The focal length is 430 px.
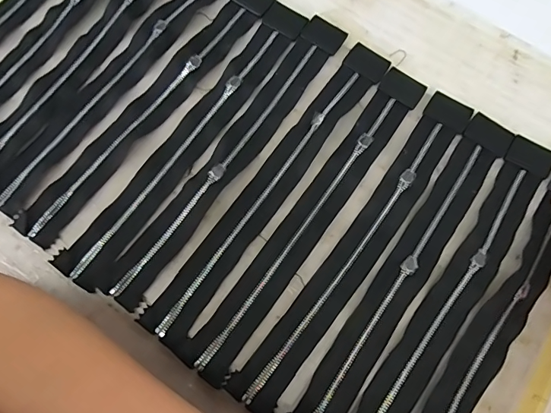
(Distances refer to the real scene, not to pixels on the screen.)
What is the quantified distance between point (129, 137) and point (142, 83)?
52 mm

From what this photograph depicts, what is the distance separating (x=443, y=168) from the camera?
351mm

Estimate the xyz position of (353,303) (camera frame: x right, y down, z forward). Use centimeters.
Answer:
(5.7, 7.1, 31.5)

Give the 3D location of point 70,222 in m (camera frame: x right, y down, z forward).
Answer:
(-0.158, 0.013, 0.322)

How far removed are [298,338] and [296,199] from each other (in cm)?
10.5

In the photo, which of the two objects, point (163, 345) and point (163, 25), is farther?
point (163, 25)

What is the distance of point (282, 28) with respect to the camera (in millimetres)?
380

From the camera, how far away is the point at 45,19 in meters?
0.38

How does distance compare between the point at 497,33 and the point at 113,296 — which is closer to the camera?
the point at 113,296

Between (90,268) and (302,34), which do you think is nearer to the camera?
(90,268)

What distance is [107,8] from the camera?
37.9cm

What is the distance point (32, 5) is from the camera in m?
0.38

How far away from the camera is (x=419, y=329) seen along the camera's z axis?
0.31 meters

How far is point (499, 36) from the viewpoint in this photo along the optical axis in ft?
1.28

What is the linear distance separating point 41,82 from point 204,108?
14.1 centimetres

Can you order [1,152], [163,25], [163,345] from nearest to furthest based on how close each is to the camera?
1. [163,345]
2. [1,152]
3. [163,25]

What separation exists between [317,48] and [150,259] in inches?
9.02

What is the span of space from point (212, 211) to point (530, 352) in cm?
25.3

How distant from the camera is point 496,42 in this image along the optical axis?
0.39 meters

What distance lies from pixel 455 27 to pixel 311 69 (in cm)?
13.7

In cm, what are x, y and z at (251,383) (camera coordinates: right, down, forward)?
(-1.7, 12.3, 29.4)

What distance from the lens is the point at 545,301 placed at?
325 millimetres

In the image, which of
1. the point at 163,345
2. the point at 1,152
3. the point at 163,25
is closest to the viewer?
the point at 163,345
